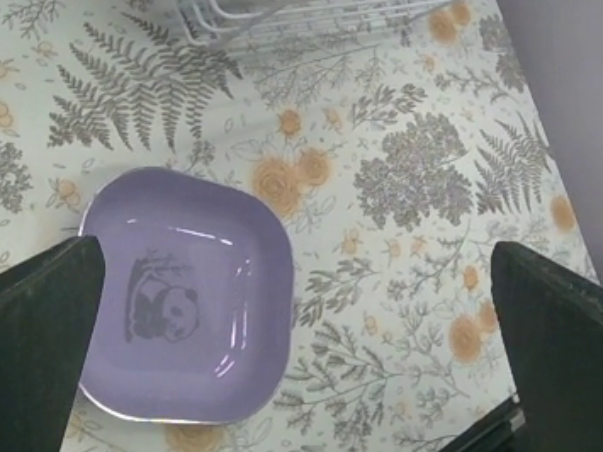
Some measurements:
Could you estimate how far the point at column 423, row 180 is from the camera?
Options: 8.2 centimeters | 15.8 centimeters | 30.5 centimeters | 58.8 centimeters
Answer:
58.8 centimeters
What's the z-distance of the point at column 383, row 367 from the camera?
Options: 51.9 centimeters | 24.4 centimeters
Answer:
51.9 centimeters
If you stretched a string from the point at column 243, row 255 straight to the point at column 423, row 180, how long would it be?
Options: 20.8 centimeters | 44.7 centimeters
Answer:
20.8 centimeters
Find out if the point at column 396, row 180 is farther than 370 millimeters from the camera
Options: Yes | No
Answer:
Yes
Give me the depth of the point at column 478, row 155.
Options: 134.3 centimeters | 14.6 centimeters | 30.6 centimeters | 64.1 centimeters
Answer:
64.1 centimeters
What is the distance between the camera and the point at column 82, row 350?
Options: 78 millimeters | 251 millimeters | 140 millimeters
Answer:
140 millimeters
